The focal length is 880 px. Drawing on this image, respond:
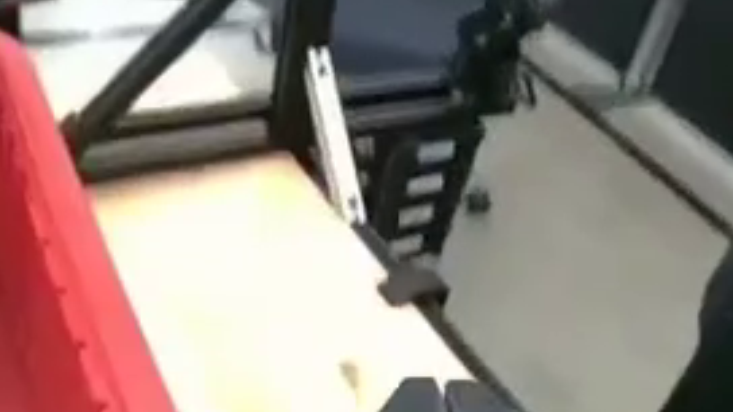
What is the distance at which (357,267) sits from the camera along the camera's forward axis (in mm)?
722

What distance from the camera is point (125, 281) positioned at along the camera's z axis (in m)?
0.654

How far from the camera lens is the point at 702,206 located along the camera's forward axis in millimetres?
2552

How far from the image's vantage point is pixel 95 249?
1.248 ft

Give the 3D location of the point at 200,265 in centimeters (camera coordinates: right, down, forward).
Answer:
(-13.1, 4.7, 68.5)

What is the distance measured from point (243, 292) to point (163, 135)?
7.91 inches

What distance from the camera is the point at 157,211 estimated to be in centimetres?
72.6

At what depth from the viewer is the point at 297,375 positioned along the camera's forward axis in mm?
615

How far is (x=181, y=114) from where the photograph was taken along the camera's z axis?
2.688 feet

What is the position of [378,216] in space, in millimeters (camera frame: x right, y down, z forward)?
(12, 13, 943)

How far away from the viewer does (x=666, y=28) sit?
105.81 inches

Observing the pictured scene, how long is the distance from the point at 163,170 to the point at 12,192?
0.305 metres

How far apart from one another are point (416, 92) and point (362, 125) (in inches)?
3.97

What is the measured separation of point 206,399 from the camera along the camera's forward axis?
579 mm

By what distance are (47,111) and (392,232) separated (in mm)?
560

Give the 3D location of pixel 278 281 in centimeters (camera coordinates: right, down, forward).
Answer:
(-7.0, 6.1, 69.0)
